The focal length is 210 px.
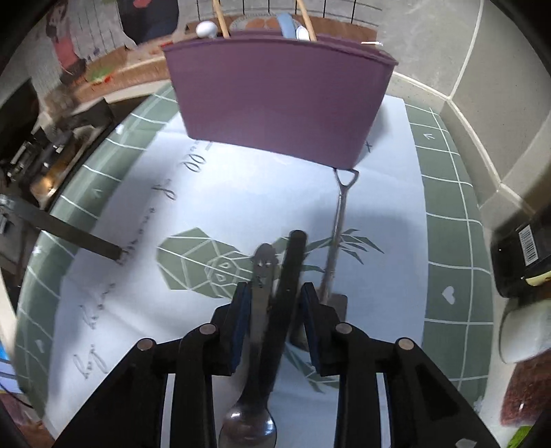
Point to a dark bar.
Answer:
[86,238]

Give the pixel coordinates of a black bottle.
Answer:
[517,262]

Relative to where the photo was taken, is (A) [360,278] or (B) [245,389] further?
(A) [360,278]

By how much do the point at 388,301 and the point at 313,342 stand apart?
79 mm

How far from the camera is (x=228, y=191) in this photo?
16.9cm

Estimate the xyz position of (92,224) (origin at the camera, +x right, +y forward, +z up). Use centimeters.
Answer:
(-18.1, 15.2, 0.9)

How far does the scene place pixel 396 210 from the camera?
160 mm

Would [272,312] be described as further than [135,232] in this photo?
No

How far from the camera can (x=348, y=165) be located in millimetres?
173

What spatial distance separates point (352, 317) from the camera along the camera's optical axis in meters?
0.124

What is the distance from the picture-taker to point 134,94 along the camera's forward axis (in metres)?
0.291

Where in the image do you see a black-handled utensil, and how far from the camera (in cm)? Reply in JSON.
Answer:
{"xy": [291, 262], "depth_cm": 14.1}

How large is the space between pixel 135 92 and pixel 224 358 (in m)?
0.493

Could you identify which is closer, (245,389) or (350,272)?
(245,389)

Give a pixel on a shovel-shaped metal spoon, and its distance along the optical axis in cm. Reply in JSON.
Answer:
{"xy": [336, 234], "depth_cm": 15.0}

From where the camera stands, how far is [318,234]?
15.1 cm

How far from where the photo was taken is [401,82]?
0.219m

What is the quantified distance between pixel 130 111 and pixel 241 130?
0.247m

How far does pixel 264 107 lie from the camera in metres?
0.147

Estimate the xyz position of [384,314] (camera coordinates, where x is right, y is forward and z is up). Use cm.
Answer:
(7.5, 12.4, -5.5)

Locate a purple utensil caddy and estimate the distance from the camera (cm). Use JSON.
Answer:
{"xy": [276, 103], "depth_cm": 14.1}

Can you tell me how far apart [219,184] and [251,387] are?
0.154 m
